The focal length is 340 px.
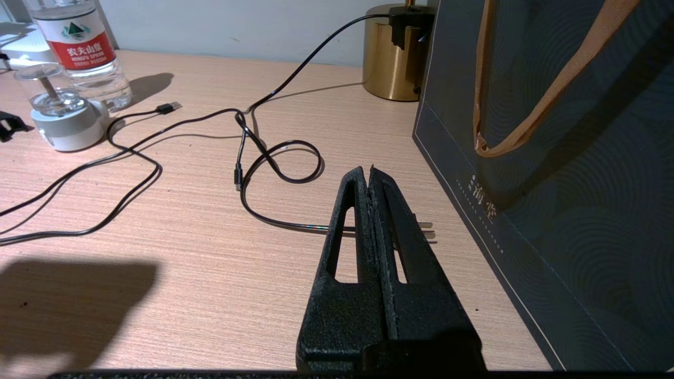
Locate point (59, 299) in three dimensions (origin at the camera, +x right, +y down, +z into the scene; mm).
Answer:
(-219, 85, 262)

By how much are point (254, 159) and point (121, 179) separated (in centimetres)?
14.5

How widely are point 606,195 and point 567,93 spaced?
0.206ft

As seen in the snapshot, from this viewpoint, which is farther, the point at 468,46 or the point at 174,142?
the point at 174,142

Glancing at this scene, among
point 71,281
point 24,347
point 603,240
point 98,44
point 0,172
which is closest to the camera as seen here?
point 603,240

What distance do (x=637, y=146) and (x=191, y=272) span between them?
31.0 centimetres

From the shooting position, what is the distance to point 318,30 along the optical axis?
1.930 feet

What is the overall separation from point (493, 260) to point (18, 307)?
38.7cm

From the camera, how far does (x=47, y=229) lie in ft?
1.03

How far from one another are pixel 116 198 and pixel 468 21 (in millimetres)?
378

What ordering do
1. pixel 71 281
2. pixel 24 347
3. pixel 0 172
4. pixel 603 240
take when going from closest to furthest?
pixel 603 240
pixel 24 347
pixel 71 281
pixel 0 172

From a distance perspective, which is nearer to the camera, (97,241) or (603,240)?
(603,240)

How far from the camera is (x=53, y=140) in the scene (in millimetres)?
388

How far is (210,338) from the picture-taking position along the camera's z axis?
24.3 cm

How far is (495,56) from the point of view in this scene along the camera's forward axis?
0.850ft

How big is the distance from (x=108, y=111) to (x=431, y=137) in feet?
1.37

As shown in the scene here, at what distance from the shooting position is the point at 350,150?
428 mm

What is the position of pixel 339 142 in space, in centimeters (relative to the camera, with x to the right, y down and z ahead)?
(0.0, -6.2, 43.9)

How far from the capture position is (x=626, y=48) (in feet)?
0.54

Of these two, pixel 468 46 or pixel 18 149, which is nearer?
pixel 468 46

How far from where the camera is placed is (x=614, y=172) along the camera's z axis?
0.583ft

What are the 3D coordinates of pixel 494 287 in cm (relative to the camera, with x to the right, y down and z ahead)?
(13.4, 8.3, 29.1)

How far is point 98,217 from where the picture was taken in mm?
329
